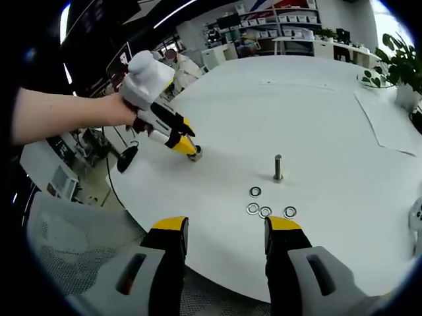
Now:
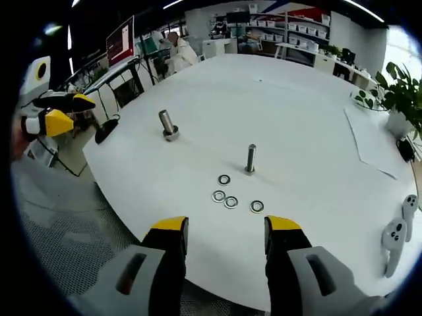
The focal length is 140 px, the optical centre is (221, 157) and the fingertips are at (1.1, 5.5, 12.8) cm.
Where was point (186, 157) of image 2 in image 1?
[214, 174]
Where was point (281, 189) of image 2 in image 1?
[310, 191]
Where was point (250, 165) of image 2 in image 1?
[279, 174]
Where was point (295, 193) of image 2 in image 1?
[323, 193]
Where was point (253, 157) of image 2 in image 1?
[280, 166]
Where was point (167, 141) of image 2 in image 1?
[192, 162]
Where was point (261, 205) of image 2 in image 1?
[293, 210]
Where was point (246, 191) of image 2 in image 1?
[279, 200]
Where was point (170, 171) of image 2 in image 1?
[201, 191]
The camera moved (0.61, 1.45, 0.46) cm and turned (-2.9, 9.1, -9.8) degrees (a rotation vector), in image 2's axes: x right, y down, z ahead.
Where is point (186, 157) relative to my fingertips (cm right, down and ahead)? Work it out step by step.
Same point in image 1: (214, 174)
Lens distortion: small
With the camera's turn undone = (214, 174) rotated by (2.9, -9.1, 9.8) degrees = (189, 164)
Parallax in y = 164 - 157 = 7 px, too small to triangulate
Depth ≈ 25.5 cm
Right of the camera ≈ -6.5 cm
Down from the camera ≈ -0.1 cm
Offset = (right, down, depth) - fingertips = (-6.5, -0.1, 25.5) - (1.1, 5.5, 12.8) = (-7.6, -5.6, 12.7) cm
Between the fingers? no
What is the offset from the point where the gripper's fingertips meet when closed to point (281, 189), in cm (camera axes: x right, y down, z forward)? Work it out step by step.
Same point in image 1: (310, 191)
Lens distortion: too large to triangulate
Depth ≈ 19.7 cm
Right of the camera ≈ 9.2 cm
Down from the camera ≈ 4.9 cm
Offset = (right, down, depth) - fingertips = (9.2, 4.9, 19.7) - (1.1, 5.5, 12.8) = (8.1, -0.6, 6.9) cm
Between the fingers? no
